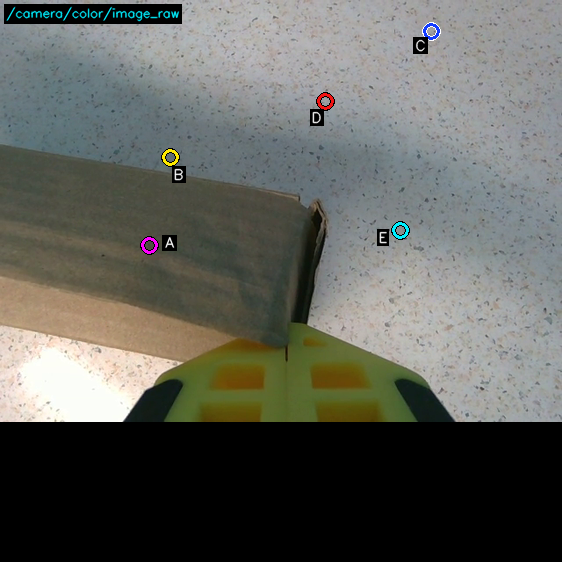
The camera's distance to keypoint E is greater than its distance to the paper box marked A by 6.6 inches.
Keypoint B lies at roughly 11.2 inches from the camera.
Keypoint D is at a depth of 11.4 inches.
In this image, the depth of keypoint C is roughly 11.8 inches.
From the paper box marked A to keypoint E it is 8.2 inches.
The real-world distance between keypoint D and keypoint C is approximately 4.6 inches.
